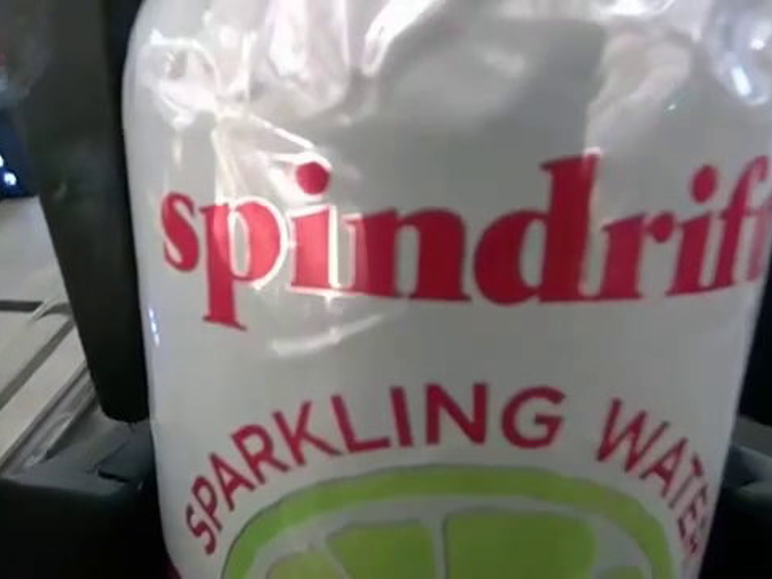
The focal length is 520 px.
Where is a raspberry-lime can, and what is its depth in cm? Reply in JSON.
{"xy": [462, 306], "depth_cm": 4.8}
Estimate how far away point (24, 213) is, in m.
2.819
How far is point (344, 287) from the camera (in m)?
0.049
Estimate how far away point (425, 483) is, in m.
0.051
